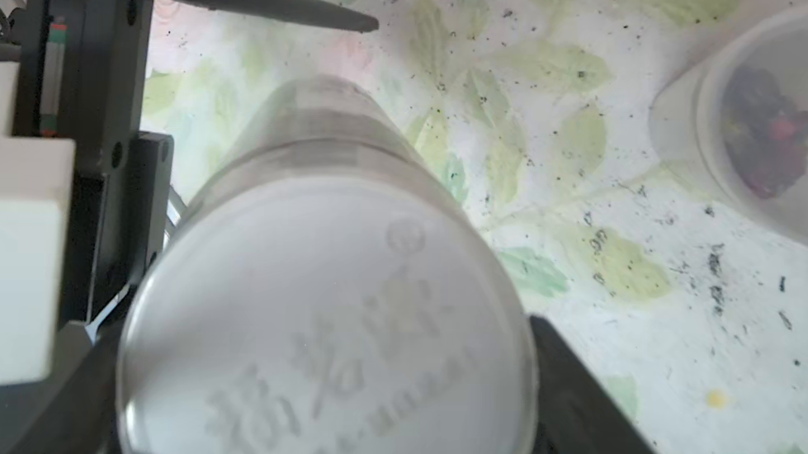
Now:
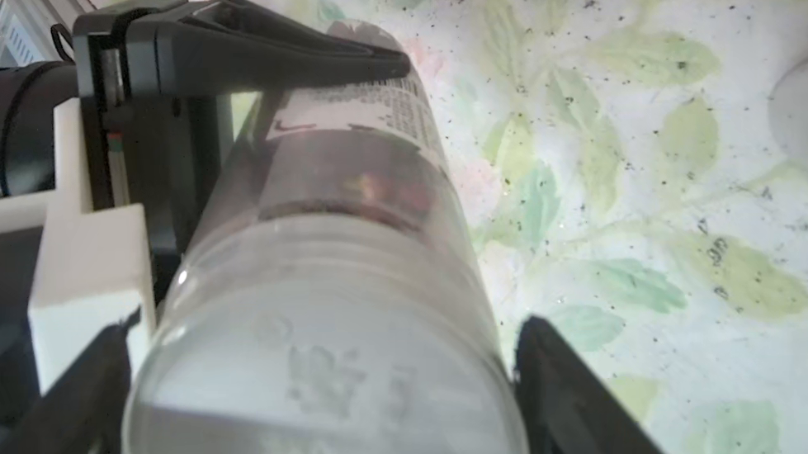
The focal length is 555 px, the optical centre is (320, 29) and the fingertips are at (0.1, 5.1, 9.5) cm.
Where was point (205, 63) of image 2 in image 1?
out of view
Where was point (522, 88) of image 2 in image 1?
[442, 86]
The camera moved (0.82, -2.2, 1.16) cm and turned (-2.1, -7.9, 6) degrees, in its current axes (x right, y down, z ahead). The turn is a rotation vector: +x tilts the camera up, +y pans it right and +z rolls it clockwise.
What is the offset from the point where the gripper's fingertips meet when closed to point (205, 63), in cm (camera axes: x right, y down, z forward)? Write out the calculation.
Match in image 1: out of view, so can't triangulate
Estimated depth ≈ 16.6 cm
Right of the camera = (x - centre x) · depth / focal length = (205 - 320) · 16.6 / 555 = -3.4 cm
Down from the camera = (y - centre y) · depth / focal length = (63 - 29) · 16.6 / 555 = 1.0 cm
From the fingertips = (right, down, depth) - fingertips = (-3.4, 1.0, 16.6) - (0.1, 5.1, 9.5) = (-3.5, -4.1, 7.1) cm
Between the fingers? no
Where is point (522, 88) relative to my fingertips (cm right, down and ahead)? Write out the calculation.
Match in image 1: (442, 86)
Lens distortion: small
Corrected for the turn = (442, 86) rotated by (2.1, 7.9, -6) degrees = (529, 50)
Shift in y = 50 - 88 = -38 px
Pixels from centre = 50 - 29 = 21 px
Depth = (focal length · move down - pixels from centre · move ahead) / shift = (555 · (-2.2) - 21 · 1.16) / (-38) = (-1221 - 24.36) / (-38) = -1245.36 / (-38) = 32.8 cm
Right of the camera ≈ 11.9 cm
Down from the camera ≈ 3.2 cm
From the fingertips = (right, down, depth) - fingertips = (11.9, 3.2, 32.8) - (0.1, 5.1, 9.5) = (11.8, -1.9, 23.3) cm
Between the fingers? no
